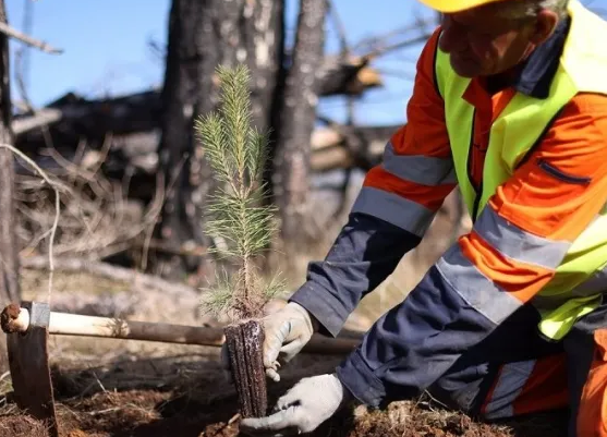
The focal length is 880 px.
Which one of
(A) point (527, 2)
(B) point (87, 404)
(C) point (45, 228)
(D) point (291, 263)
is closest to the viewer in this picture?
(A) point (527, 2)

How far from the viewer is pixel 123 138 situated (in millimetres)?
6931

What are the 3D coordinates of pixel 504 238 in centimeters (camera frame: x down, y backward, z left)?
(5, -243, -55)

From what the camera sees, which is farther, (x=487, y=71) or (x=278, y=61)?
(x=278, y=61)

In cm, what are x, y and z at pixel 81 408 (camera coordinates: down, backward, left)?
(71, -332, 83)

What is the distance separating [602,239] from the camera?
8.44 feet

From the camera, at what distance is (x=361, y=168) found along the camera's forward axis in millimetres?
7941

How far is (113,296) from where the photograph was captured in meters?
4.90

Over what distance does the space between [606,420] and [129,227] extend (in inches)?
164

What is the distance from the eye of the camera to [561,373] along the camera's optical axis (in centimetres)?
305

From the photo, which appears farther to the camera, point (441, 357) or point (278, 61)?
point (278, 61)

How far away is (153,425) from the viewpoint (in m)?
3.24

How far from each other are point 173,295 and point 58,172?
63.3 inches

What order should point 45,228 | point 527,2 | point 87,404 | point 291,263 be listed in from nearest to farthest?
point 527,2 < point 87,404 < point 45,228 < point 291,263

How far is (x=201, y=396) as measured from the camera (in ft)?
11.4

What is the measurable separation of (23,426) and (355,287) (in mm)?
1213

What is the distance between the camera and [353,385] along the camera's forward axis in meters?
2.59

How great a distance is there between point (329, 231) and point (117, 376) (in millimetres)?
4331

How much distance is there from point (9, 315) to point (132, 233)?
305cm

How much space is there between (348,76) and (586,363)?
183 inches

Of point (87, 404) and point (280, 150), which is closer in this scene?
point (87, 404)

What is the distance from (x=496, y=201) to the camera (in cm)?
249

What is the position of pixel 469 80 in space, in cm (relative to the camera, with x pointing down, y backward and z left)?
(-42, -270, -51)
